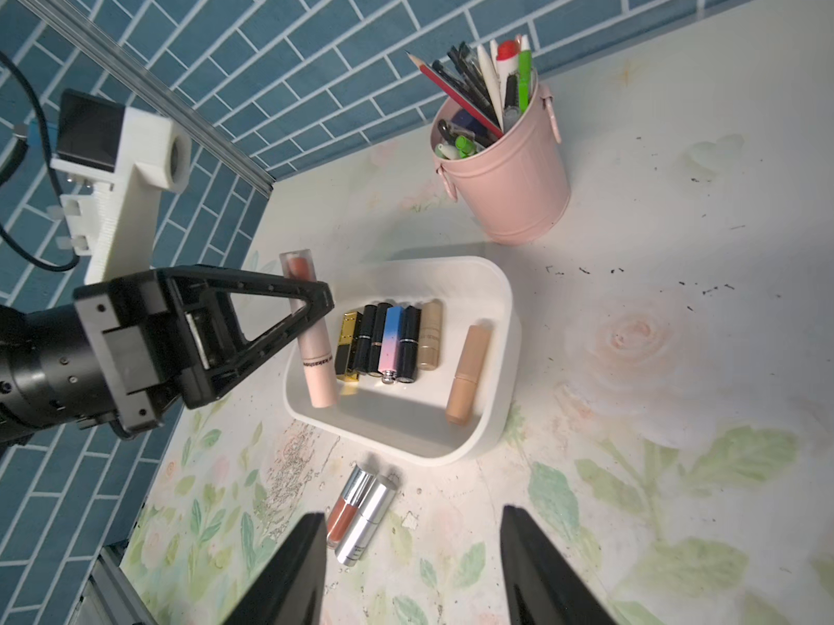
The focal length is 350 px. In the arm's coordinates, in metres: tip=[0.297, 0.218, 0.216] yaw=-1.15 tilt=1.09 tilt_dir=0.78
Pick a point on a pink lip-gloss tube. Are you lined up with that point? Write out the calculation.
Pink lip-gloss tube: at (314, 358)
Where the gripper would land, going straight down: (573, 533)
Gap right in the image ≈ -0.100 m
Gap up in the image ≈ 0.089 m
Image right, in the arm's axes = (cos(yaw), sin(yaw)) = (cos(-1.15), sin(-1.15)) = (0.408, -0.913)
Image up, in the arm's axes = (-sin(yaw), cos(yaw)) = (0.913, 0.408)
Move = gap right × image right + gap up × image up = -0.100 × (0.408, -0.913) + 0.089 × (0.913, 0.408) = (0.040, 0.128) m
New position = tip + move = (0.297, 0.218) + (0.040, 0.128) = (0.337, 0.346) m
Distance to move = √(0.040² + 0.128²) = 0.134 m
Lined up (within 0.02 m)? 0.134 ≥ 0.02, so no
